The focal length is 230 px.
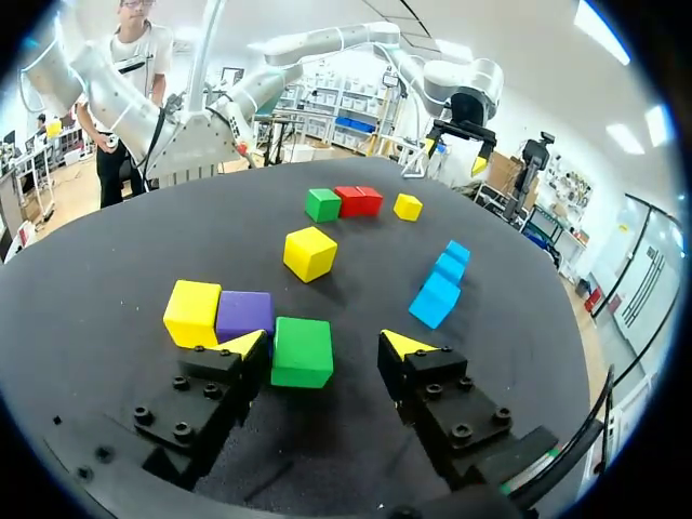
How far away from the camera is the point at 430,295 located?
6.59 inches

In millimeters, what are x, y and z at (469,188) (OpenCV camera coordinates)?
(2406, -1084, 3325)

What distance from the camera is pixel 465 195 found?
338.4 cm

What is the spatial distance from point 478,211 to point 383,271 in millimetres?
481

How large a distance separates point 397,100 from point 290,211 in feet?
15.175

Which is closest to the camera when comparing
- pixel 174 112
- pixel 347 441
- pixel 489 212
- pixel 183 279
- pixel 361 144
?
pixel 347 441

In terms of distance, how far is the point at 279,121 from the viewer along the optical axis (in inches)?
49.92

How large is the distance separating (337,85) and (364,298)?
17.538 ft

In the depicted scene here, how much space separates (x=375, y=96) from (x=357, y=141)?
1055 millimetres

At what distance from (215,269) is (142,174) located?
501 millimetres

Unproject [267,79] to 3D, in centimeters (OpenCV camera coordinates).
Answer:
(-20.3, -55.3, 56.1)

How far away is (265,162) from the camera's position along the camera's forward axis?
1.608 meters

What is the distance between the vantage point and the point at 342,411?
0.107m

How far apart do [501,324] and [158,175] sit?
71.6 centimetres

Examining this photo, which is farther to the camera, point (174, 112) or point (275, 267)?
point (174, 112)

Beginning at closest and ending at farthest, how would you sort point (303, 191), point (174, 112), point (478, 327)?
point (478, 327) < point (303, 191) < point (174, 112)

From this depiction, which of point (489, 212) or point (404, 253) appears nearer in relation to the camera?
point (404, 253)

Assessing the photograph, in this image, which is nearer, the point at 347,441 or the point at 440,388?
the point at 440,388

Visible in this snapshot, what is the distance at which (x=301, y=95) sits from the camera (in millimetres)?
3608

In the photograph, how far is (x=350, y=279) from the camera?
20.1cm

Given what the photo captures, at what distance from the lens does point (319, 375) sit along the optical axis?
102 millimetres

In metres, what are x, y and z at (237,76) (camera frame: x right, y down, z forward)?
(-1.740, -3.268, 3.062)

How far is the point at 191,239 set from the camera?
0.191 meters
